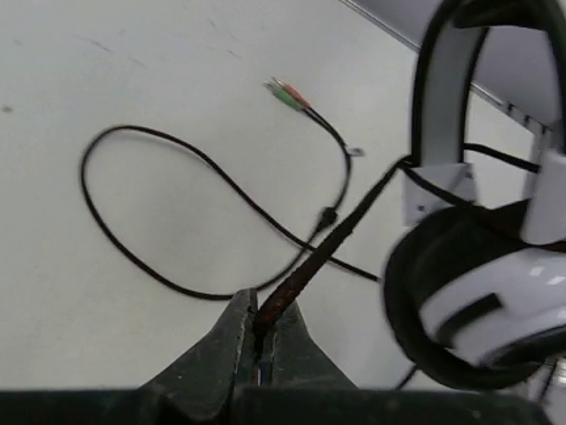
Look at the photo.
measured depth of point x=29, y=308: 35.4 cm
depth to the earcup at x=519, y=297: 20.9 cm
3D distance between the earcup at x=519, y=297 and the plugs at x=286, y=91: 38.8 cm
